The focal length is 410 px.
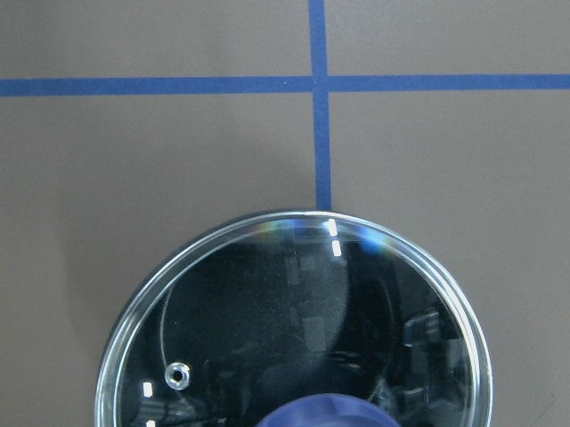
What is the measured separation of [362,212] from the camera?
26.9 cm

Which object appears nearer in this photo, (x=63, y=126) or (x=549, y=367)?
(x=63, y=126)

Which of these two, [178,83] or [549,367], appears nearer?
[178,83]

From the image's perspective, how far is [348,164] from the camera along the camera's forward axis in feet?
0.87

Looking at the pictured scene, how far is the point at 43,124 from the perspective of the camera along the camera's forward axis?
24.3 cm

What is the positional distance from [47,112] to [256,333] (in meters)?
0.18

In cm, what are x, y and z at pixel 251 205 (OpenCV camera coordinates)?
(-2.1, -0.6, 26.0)

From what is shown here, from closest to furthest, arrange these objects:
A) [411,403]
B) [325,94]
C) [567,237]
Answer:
[411,403], [325,94], [567,237]

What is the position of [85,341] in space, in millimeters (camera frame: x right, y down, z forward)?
(-123, 78, 255)

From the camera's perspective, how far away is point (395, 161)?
26.9 cm

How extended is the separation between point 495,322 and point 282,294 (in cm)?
15.8

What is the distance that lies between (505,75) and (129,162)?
0.25 metres

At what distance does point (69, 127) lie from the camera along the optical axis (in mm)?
244

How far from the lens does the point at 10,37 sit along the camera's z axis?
0.777 feet

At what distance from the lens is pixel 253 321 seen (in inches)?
9.33

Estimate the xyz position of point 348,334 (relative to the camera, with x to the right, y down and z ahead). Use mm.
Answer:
(37, 70, 243)

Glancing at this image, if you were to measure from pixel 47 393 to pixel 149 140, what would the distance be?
16.9 centimetres

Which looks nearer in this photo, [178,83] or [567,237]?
[178,83]

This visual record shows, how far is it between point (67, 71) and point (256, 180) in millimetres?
127

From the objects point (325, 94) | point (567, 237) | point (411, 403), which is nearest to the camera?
point (411, 403)

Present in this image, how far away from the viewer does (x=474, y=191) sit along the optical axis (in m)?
0.28

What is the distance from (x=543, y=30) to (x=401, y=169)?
13.4cm

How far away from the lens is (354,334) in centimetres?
24.2
